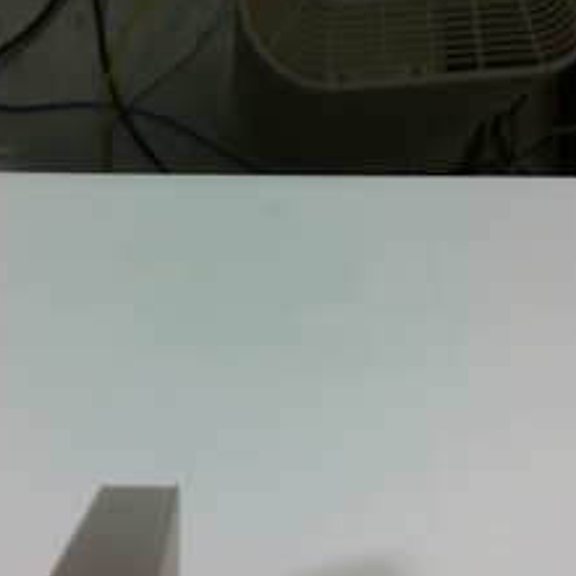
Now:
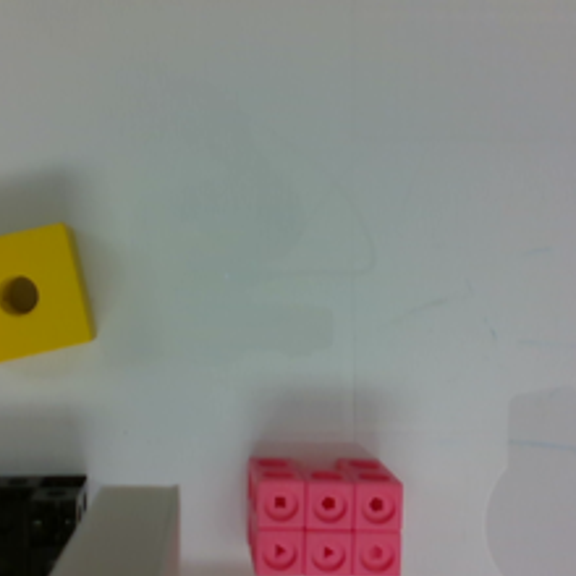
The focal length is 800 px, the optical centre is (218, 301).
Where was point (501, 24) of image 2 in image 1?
out of view
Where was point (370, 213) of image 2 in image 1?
out of view
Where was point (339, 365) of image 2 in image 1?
out of view
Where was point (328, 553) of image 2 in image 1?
out of view
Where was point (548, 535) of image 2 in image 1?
out of view
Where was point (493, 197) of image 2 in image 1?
out of view
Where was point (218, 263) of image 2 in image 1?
out of view
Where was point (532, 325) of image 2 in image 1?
out of view
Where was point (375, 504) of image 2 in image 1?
out of view
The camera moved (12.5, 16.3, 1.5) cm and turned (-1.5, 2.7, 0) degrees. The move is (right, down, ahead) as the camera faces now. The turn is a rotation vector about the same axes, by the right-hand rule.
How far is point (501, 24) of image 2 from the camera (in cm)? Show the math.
In image 1: out of view, so can't triangulate
Depth: about 35.8 cm
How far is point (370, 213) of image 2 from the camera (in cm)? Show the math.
In image 1: out of view, so can't triangulate
Depth: about 35.9 cm
